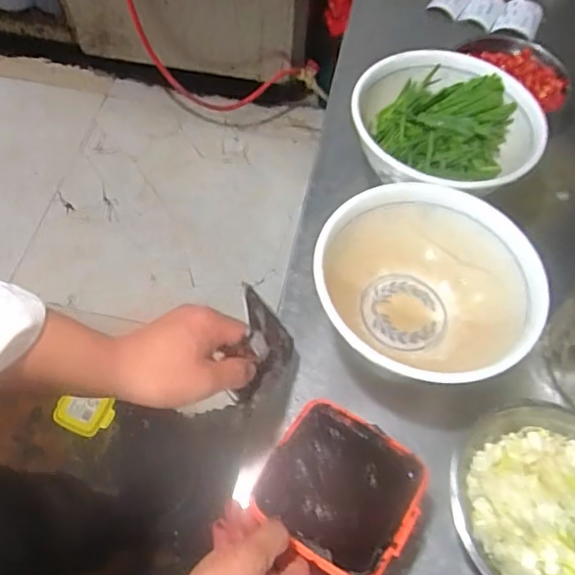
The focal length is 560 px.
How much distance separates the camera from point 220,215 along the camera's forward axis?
5.655 feet

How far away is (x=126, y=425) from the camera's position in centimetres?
133.4

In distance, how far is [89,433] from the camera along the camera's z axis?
130.5cm

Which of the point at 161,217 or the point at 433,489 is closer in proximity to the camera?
the point at 433,489

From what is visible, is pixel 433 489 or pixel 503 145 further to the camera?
pixel 503 145

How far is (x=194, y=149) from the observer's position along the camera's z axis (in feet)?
5.744

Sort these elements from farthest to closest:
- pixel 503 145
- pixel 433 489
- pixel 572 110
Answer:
pixel 572 110
pixel 503 145
pixel 433 489

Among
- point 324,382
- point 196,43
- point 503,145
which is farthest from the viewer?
point 196,43

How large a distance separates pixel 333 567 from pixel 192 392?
16.8cm

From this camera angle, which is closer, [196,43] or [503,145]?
[503,145]

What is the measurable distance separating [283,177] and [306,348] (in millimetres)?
1264

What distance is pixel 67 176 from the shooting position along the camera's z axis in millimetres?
1720

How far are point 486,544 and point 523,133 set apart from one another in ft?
1.465

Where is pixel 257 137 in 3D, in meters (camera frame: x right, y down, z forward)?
(-0.102, -0.487, 1.833)

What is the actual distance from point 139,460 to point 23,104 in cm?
127.7

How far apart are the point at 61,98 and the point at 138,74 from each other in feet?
0.897

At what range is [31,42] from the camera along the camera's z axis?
187.3 centimetres

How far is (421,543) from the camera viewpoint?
1.692ft

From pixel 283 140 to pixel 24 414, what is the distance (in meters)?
1.132

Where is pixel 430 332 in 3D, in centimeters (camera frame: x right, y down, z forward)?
(14.6, 4.6, 58.9)

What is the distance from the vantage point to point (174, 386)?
1.284 ft

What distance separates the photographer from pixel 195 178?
1755mm

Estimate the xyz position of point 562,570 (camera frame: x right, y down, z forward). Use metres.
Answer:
(0.227, 0.235, 0.480)
